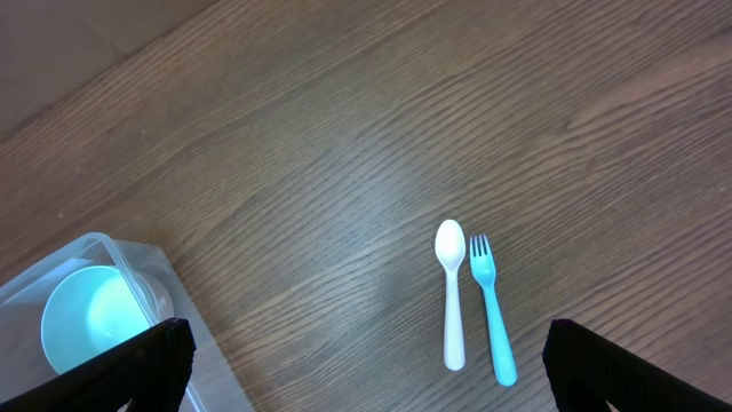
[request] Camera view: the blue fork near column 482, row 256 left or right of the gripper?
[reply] right
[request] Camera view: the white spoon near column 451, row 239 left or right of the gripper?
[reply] right
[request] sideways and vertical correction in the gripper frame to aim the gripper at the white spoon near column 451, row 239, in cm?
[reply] 9.4 to the right / 13.2 down
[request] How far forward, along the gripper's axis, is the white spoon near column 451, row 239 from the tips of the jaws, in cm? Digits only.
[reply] 28.1
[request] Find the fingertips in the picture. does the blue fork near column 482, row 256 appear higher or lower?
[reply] higher
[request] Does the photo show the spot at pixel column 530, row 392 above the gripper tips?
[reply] no
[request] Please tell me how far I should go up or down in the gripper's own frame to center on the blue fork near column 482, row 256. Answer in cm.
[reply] 14.7 down
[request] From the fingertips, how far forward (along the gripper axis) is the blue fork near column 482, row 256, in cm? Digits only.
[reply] 27.1
